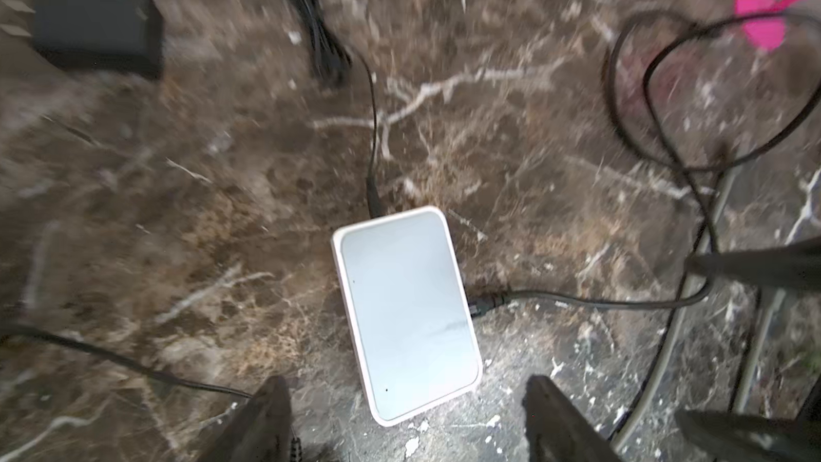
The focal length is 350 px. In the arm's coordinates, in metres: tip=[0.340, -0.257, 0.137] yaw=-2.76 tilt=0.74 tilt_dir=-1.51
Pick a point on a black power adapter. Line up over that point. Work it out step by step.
Black power adapter: at (95, 32)
Where the gripper would land: (351, 341)
Error right in the image ≈ -0.136 m
Error up in the image ≈ 0.147 m
Image right, in the arm's axes = (cos(yaw), sin(yaw)) = (cos(-2.76), sin(-2.76)) = (-0.928, -0.372)
Image up, in the arm's axes = (-sin(yaw), cos(yaw)) = (0.372, -0.928)
Move = error right × image right + error up × image up = -0.136 × (-0.928, -0.372) + 0.147 × (0.372, -0.928) = (0.181, -0.086) m
Target = tip + move = (0.340, -0.257) + (0.181, -0.086) = (0.521, -0.343) m
Distance to move = √(0.181² + (-0.086)²) = 0.200 m
Lined up already (within 0.02 m)? 0.200 ≥ 0.02, so no
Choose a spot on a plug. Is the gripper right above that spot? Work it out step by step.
Plug: at (485, 305)
Where the gripper would land: (351, 341)
Error right in the image ≈ 0.087 m
Error up in the image ≈ 0.017 m
Image right, in the arm's axes = (cos(yaw), sin(yaw)) = (cos(-2.76), sin(-2.76)) = (-0.928, -0.372)
Image up, in the arm's axes = (-sin(yaw), cos(yaw)) = (0.372, -0.928)
Move = error right × image right + error up × image up = 0.087 × (-0.928, -0.372) + 0.017 × (0.372, -0.928) = (-0.074, -0.048) m
Target = tip + move = (0.340, -0.257) + (-0.074, -0.048) = (0.266, -0.305) m
Distance to move = √((-0.074)² + (-0.048)²) = 0.088 m
Lined up (within 0.02 m)? 0.088 ≥ 0.02, so no
